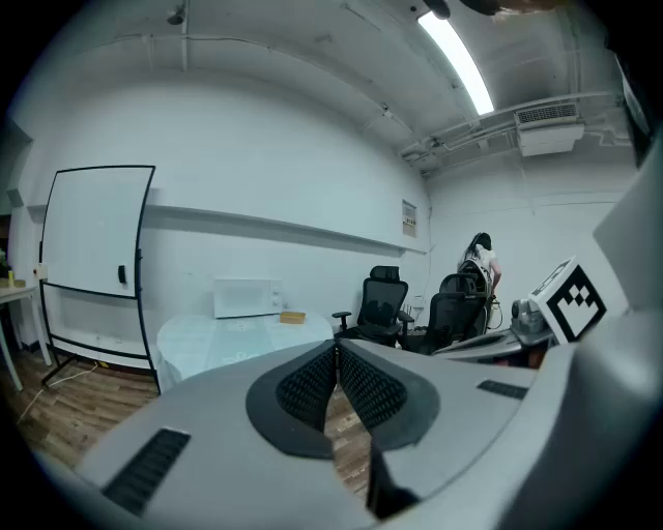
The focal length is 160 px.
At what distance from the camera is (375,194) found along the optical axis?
1891 mm

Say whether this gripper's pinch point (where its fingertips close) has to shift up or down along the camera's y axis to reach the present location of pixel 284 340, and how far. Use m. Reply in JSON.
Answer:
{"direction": "down", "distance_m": 0.327}

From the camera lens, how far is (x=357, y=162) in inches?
68.28

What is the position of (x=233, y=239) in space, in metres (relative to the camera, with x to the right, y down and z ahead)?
(-0.850, -0.208, 1.197)

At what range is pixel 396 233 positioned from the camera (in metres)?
2.102

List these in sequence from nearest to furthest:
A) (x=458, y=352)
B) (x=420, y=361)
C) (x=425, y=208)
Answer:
(x=420, y=361) < (x=458, y=352) < (x=425, y=208)

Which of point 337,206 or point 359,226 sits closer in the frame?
point 337,206

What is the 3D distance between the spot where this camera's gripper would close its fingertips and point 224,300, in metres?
1.008

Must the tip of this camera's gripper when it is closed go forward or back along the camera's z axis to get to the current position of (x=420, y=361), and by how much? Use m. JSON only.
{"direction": "back", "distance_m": 0.048}

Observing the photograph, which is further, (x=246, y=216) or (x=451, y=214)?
(x=451, y=214)

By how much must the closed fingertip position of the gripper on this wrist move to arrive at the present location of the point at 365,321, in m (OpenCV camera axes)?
(0.343, 0.580, 1.527)

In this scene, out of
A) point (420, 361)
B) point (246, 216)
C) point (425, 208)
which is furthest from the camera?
point (425, 208)

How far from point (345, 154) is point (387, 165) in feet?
2.679

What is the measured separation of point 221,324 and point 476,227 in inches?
132.58

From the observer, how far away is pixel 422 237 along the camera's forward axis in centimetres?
250.7

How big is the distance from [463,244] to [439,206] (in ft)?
2.814

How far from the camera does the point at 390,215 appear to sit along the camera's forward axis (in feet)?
6.680

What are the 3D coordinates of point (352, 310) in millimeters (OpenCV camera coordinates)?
(244, 577, 1892)

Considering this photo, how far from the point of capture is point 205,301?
1.069 meters

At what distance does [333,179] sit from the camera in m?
1.547

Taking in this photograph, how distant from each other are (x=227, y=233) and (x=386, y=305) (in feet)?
5.389

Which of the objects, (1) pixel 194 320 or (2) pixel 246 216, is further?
(2) pixel 246 216

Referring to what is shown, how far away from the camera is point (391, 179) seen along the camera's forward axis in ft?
6.818

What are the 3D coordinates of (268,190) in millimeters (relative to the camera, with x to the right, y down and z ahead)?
(-548, -623, 1208)

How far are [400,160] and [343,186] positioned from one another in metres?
1.493

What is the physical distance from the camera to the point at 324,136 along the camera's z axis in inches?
58.20

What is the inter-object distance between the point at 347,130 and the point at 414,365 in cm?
237.8
